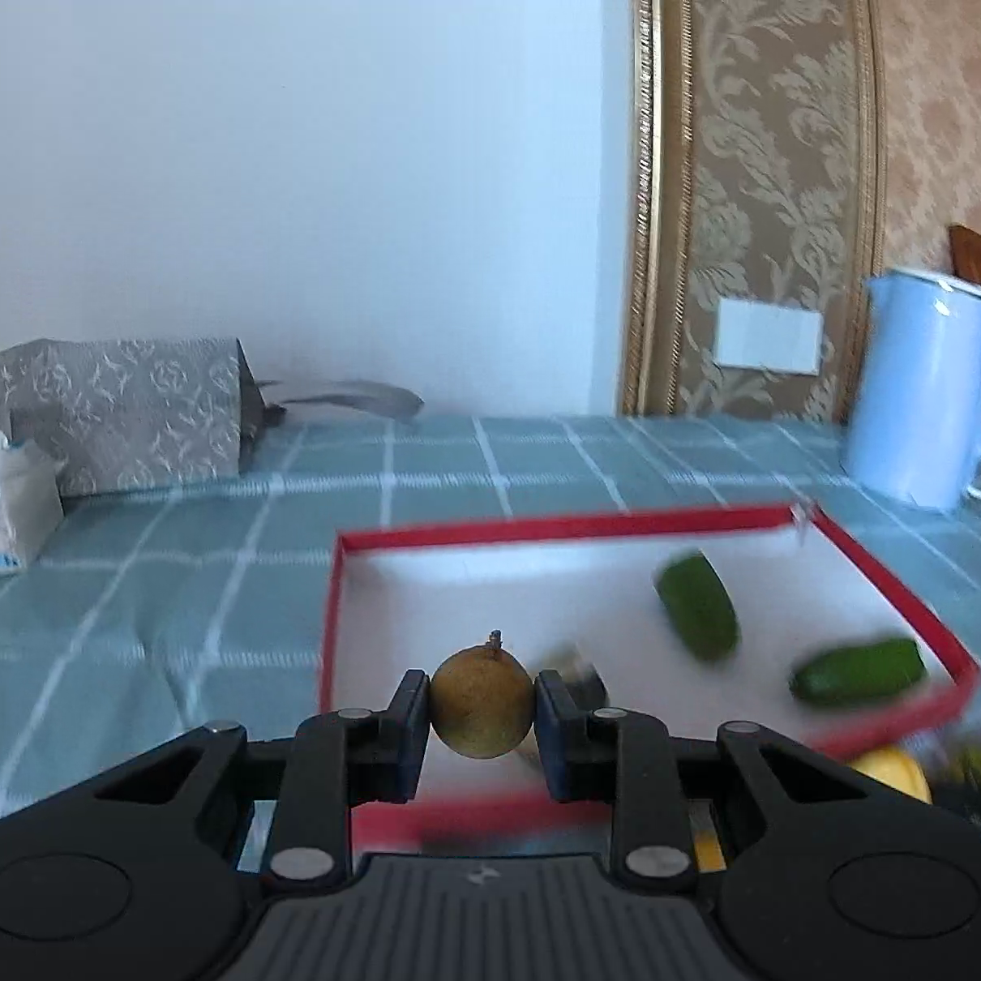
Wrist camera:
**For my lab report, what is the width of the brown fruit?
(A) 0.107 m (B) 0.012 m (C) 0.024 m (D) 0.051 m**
C

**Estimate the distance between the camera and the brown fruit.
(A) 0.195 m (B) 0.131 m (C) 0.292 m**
B

